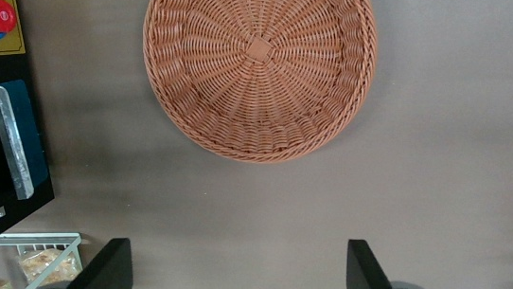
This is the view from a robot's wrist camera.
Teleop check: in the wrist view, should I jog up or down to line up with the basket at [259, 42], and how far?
Up: 4.3 in.

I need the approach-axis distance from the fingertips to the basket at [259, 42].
Approximately 13.8 in.

